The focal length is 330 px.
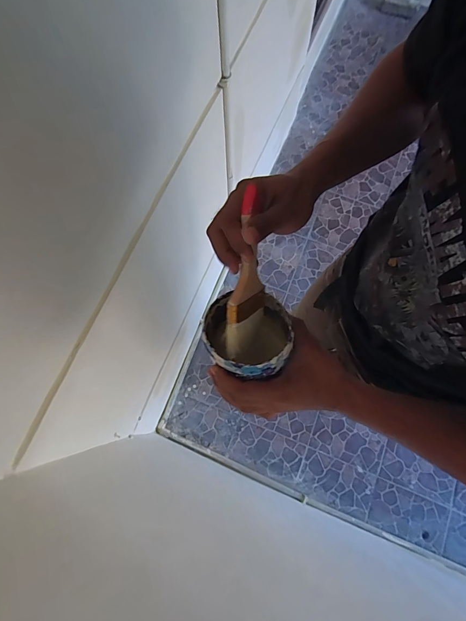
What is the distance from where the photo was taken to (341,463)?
1.356 m

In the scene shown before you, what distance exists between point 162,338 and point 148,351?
0.237 ft

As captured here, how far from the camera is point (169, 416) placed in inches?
54.32

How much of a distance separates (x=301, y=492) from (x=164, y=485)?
52.5cm

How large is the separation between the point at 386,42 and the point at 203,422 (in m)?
2.305

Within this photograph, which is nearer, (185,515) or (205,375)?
(185,515)

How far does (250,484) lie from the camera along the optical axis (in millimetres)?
1316

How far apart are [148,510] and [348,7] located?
2759 mm

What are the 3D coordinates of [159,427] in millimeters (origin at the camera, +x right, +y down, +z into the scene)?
(-297, 466, 1349)

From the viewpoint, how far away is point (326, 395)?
1.288 ft

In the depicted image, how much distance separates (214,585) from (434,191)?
122.9cm

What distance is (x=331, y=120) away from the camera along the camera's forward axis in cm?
176.6

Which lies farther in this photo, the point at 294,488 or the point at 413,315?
the point at 294,488

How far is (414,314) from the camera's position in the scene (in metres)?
0.356

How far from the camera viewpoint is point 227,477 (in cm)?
132.1

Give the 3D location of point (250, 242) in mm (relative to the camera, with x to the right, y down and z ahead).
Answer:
(16, -65, 319)

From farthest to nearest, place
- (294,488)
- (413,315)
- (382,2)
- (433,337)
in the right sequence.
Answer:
(382,2) → (294,488) → (413,315) → (433,337)

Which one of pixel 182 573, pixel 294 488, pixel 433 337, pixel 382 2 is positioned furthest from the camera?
pixel 382 2

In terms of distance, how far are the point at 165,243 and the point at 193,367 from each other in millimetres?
576

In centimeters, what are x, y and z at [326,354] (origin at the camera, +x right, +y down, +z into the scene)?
(11.3, 5.3, 40.4)

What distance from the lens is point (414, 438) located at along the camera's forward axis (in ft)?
1.228

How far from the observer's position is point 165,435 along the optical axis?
53.01 inches

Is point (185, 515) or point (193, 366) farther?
point (193, 366)
